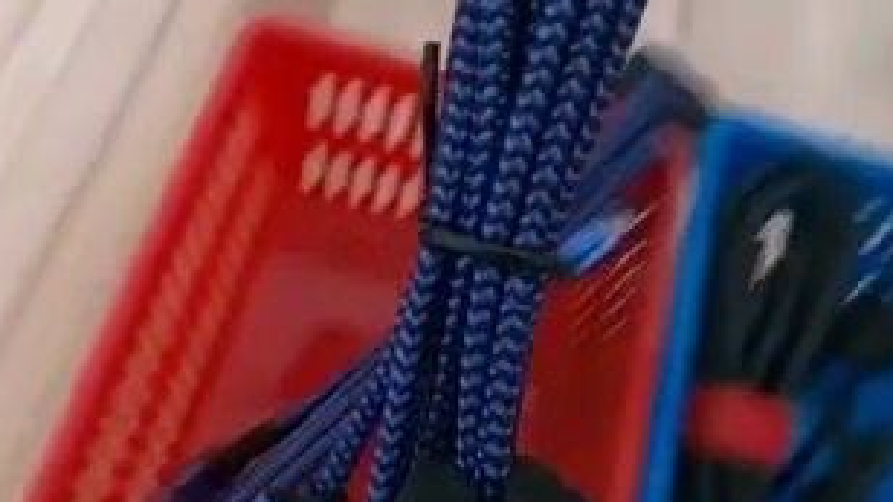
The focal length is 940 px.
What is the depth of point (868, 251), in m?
0.241
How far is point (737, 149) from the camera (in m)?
0.232
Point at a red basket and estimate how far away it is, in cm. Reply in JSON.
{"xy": [262, 288], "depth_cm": 26.0}
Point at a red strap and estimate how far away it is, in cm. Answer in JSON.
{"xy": [737, 422], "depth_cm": 20.9}
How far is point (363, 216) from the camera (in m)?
0.273
